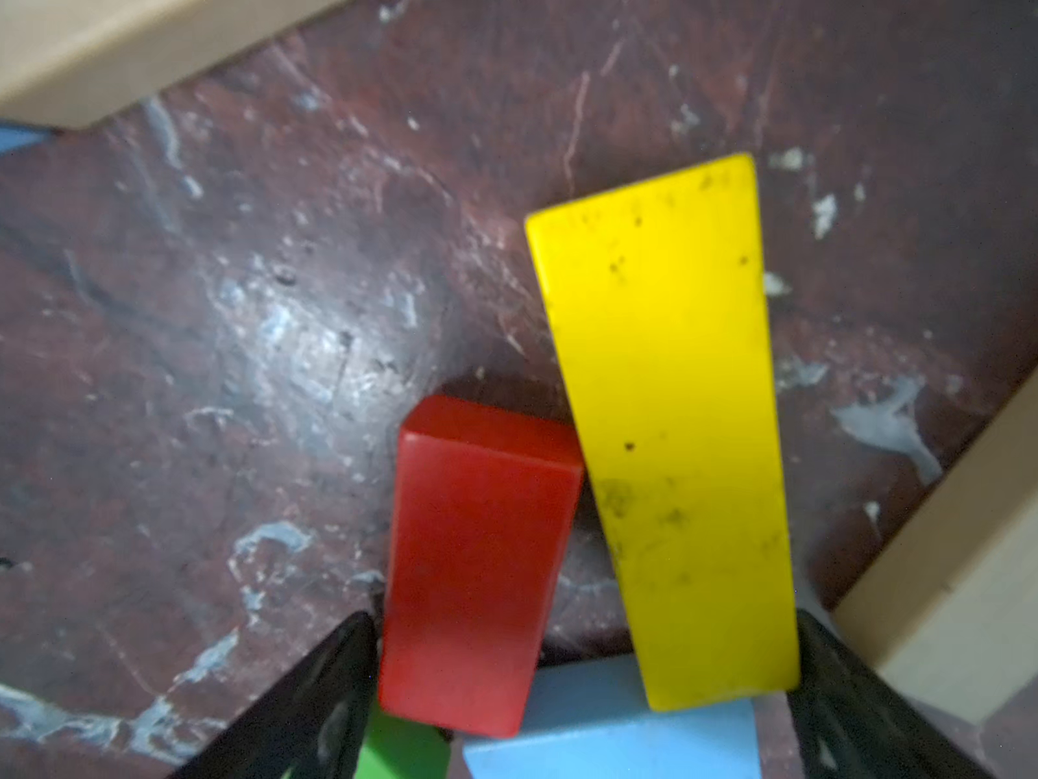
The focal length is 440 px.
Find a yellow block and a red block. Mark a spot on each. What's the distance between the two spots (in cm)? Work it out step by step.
Yellow block: pixel (649, 258), depth ≈ 5.8 cm
Red block: pixel (489, 466), depth ≈ 6.6 cm
Offset in the image plane ≈ 3.6 cm
Depth offset = 6.6 - 5.8 = 0.8 cm
Straight-line distance = sqrt(offset in the image plane^2 + depth offset^2) = sqrt(3.6^2 + 0.8^2) = 3.7 cm
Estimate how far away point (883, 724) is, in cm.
6.5
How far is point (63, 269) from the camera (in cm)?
7.4
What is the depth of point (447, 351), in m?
0.076
